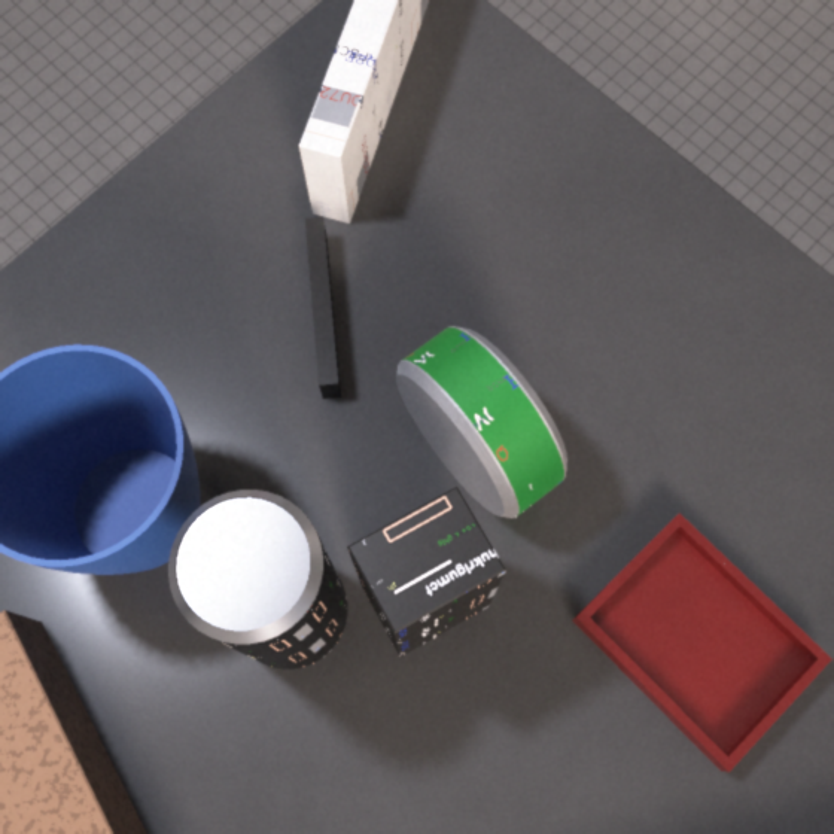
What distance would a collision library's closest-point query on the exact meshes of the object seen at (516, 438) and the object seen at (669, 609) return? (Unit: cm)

5.0 centimeters

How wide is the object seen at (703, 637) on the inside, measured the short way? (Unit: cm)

6.0 centimeters

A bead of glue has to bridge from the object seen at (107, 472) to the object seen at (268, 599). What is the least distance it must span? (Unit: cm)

1.8 centimeters

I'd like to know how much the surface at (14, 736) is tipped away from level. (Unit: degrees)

0°

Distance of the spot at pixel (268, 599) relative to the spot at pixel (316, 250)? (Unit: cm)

21.6 centimeters

